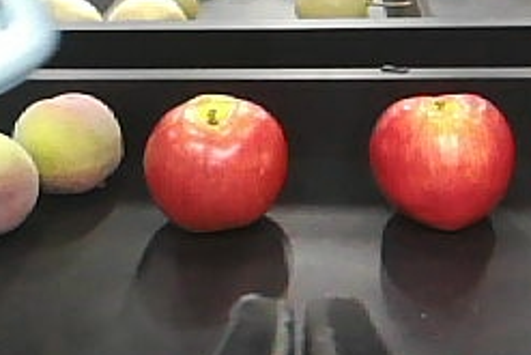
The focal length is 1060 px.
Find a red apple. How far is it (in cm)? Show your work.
Location: (218, 149)
Opposite edges: (145, 163), (286, 163)
Size in pixels = 286 − 145 = 141 px
Physical size ≈ 9.6 cm
Depth = focal length × physical size ÷ size in pixels = 1060 × 9.6 ÷ 141 = 72.2 cm
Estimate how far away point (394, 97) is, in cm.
81.3
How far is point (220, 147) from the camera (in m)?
0.700
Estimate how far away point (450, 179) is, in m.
0.691
